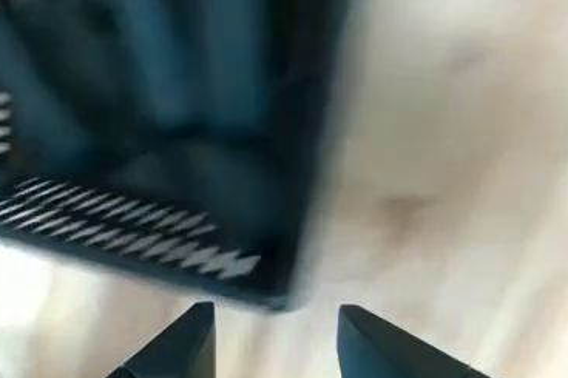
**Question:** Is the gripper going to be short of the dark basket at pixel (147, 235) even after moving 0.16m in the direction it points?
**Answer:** No

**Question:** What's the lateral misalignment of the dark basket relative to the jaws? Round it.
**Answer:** 0.04m to the left

